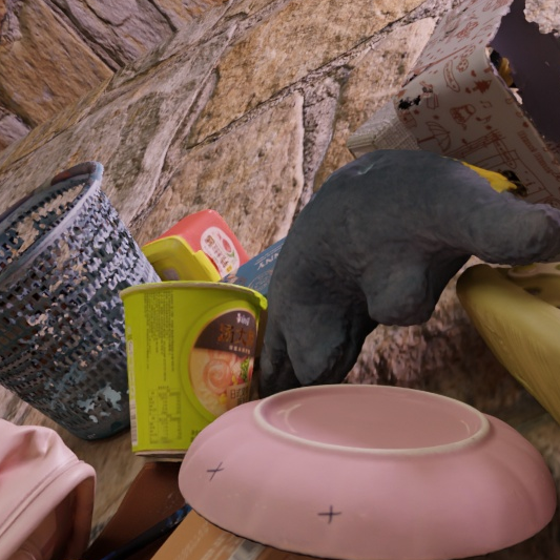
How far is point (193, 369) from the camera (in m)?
0.670
